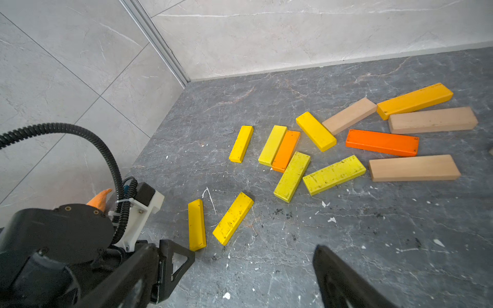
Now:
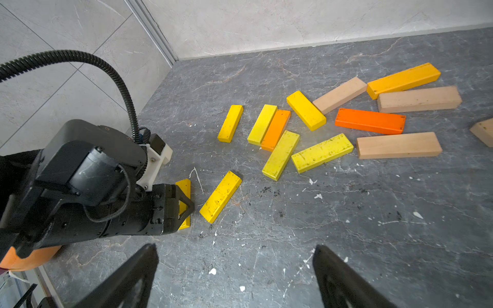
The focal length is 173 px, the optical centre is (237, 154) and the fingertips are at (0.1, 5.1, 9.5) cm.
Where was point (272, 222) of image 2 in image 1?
[285, 245]
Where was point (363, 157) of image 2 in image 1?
[377, 180]
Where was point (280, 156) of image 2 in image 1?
[291, 177]
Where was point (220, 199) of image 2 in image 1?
[233, 220]
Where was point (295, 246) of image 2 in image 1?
[310, 272]
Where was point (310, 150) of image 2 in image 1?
[321, 172]
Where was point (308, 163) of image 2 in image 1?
[320, 186]
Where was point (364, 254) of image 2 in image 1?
[383, 284]
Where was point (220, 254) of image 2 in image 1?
[234, 278]
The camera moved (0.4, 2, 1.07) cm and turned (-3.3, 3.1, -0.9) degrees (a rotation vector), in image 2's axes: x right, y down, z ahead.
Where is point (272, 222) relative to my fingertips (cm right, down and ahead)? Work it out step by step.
Same point in image 1: (285, 245)
Lens distortion: small
Corrected for the turn = (285, 245) rotated by (3.3, -3.1, 0.9) degrees = (273, 232)
Parallax in y = 232 - 222 = 10 px
Pixels from centre = 232 - 154 = 78 px
Depth = (focal length * move down - pixels from centre * move ahead) / parallax = (173 * 2 - 78 * 1.07) / 10 = (346 - 83.46) / 10 = 262.54 / 10 = 26.3 cm
Right of the camera ≈ 5.3 cm
Down from the camera ≈ 9.6 cm
Offset = (right, down, depth) - fingertips = (5.3, 9.6, 26.3) - (0.1, 5.1, 9.5) = (5.2, 4.5, 16.8) cm
Would the fingertips close on that exact spot? no
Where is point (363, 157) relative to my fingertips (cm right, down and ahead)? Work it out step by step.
Same point in image 1: (377, 180)
Lens distortion: small, but non-square pixels can throw off triangulation
Depth by eye ≈ 26.2 cm
Right of the camera = (x - centre x) * depth / focal length = (363 - 237) * 26.2 / 173 = 19.1 cm
Down from the camera = (y - centre y) * depth / focal length = (157 - 154) * 26.2 / 173 = 0.5 cm
Offset = (right, down, depth) - fingertips = (19.1, 0.5, 26.2) - (0.1, 5.1, 9.5) = (19.0, -4.6, 16.7) cm
Would the fingertips close on that exact spot? no
